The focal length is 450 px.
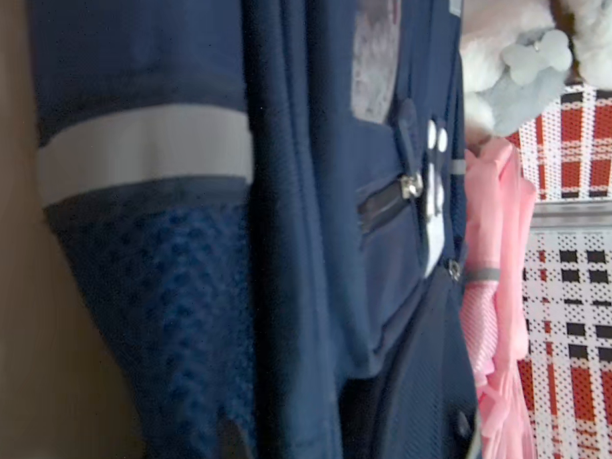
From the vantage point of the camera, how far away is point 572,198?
0.848 m

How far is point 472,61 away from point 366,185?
1.151 feet

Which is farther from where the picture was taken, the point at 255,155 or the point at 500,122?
the point at 500,122

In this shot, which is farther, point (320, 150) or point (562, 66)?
point (562, 66)

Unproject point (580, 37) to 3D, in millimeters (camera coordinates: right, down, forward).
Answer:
(222, -155, 440)

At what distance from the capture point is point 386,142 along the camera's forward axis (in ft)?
0.582

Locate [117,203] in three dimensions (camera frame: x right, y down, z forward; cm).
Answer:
(-2.9, -0.4, 6.5)

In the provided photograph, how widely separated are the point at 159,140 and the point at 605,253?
2.989ft

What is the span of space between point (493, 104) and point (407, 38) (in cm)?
31.0

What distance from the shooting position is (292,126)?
3.62 inches

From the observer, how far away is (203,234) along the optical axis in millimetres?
72

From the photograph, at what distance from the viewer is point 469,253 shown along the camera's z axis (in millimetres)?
407

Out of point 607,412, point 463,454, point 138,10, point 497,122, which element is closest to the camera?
point 138,10

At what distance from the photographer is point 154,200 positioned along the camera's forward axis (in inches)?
2.63

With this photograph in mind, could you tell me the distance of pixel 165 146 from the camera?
67 millimetres

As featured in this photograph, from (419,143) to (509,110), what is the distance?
299 millimetres

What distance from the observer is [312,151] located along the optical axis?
0.343 feet
